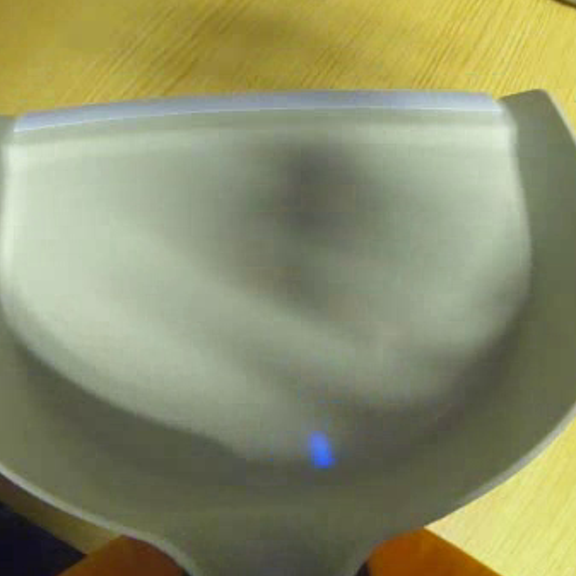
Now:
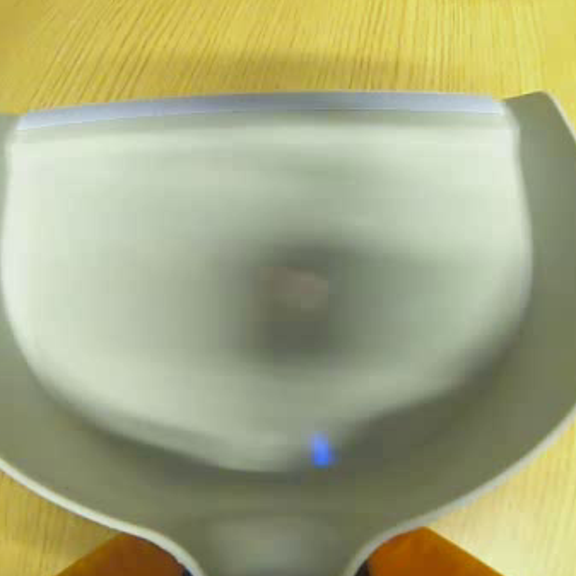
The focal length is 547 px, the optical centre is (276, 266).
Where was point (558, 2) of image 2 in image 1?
out of view
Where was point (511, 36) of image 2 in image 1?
out of view
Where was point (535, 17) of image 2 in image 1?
out of view
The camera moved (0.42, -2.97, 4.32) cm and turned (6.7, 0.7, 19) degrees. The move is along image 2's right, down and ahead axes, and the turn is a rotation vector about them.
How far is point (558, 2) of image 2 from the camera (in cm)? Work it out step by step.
In image 1: out of view, so can't triangulate
Depth ≈ 24.2 cm
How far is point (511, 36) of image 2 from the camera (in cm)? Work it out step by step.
In image 1: out of view, so can't triangulate
Depth ≈ 23.3 cm
